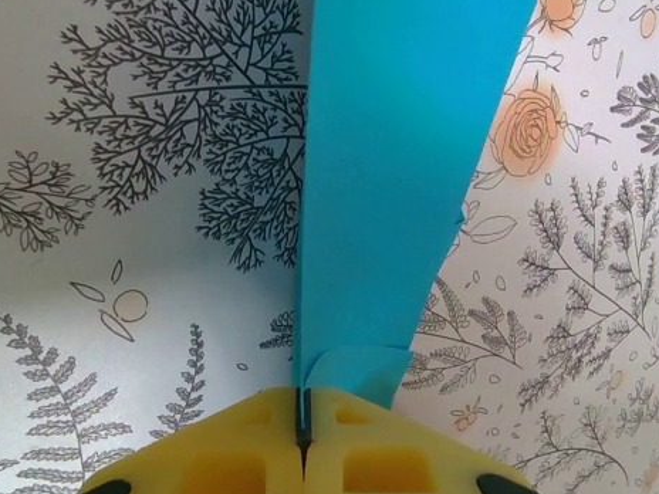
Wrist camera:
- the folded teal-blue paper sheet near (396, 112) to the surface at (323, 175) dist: 2.5 centimeters.
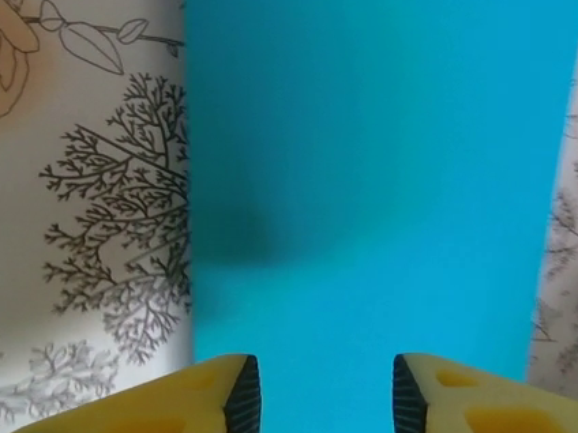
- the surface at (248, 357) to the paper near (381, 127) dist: 5.5 centimeters.
